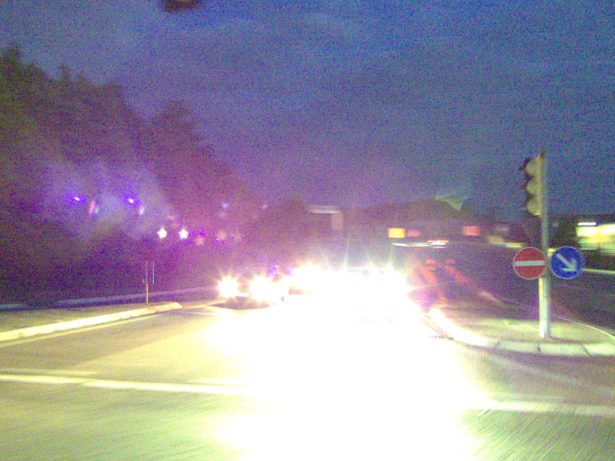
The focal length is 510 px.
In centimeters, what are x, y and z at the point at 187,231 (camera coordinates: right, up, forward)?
(-895, -5, 3665)

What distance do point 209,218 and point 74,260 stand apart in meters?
15.9

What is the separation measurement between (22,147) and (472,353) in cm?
2512

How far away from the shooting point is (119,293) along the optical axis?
76.8ft

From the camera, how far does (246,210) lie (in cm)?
5692

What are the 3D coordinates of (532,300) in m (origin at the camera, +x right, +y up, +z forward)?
(8.31, -2.54, 20.06)

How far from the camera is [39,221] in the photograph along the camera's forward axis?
86.6ft

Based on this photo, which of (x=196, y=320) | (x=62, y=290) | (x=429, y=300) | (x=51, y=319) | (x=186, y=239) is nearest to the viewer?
(x=51, y=319)

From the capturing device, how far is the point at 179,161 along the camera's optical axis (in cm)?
4696

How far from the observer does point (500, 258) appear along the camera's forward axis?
166 ft

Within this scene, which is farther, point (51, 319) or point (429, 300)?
point (429, 300)

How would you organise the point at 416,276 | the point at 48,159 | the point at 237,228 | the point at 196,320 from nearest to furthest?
1. the point at 196,320
2. the point at 48,159
3. the point at 416,276
4. the point at 237,228

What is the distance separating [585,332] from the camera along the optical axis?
10702mm

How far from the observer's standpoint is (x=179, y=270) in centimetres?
3694

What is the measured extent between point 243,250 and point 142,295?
27814 millimetres

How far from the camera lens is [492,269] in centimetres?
3817

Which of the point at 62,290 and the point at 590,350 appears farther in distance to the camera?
the point at 62,290

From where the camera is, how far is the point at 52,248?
25.0m

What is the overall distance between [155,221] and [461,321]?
85.6 feet

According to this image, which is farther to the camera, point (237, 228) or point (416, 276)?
point (237, 228)

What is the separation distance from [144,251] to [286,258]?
30.9 metres

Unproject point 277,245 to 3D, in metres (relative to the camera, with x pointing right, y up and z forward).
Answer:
(-4.07, -1.88, 65.86)

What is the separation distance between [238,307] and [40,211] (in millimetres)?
16972
